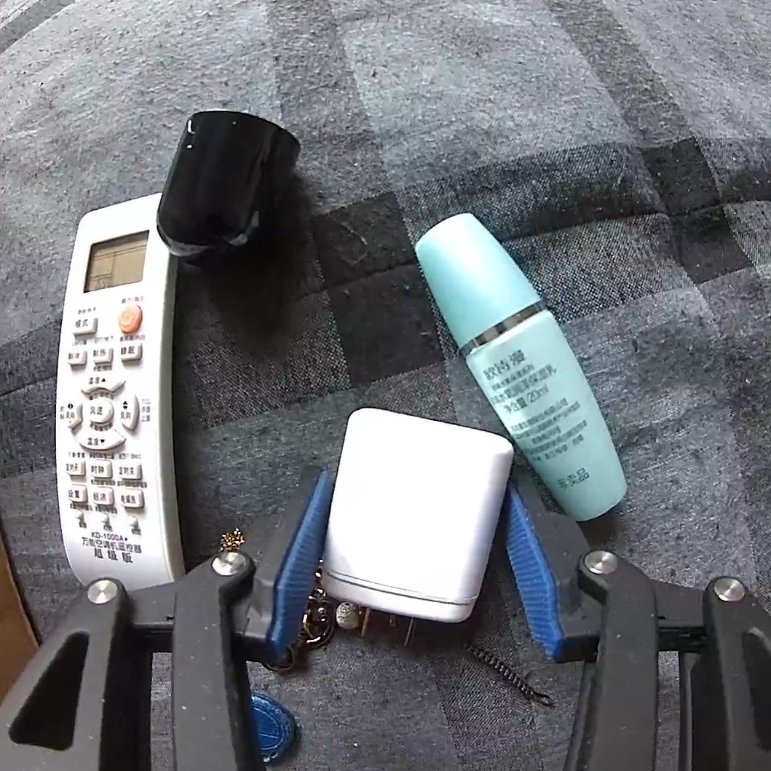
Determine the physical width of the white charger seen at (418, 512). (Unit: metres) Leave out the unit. 0.039
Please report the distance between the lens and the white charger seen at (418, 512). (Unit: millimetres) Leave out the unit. 100
